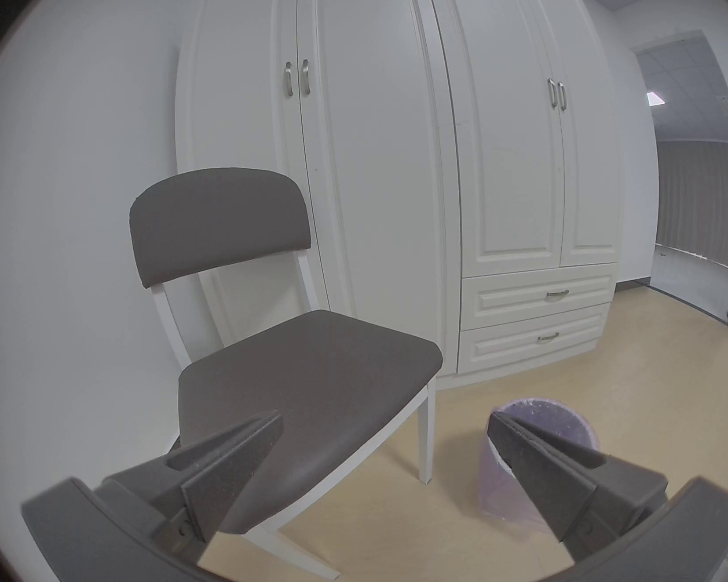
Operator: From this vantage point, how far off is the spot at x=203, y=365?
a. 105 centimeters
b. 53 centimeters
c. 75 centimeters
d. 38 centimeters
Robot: d
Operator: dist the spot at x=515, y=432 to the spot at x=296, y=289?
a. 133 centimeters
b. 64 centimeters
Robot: b
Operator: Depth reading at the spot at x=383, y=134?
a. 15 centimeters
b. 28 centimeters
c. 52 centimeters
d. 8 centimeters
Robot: c
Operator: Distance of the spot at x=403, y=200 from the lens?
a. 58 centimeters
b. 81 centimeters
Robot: a
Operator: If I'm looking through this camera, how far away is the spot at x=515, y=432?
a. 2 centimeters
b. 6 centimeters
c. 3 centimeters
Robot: b
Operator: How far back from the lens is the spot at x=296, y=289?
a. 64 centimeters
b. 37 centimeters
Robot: a
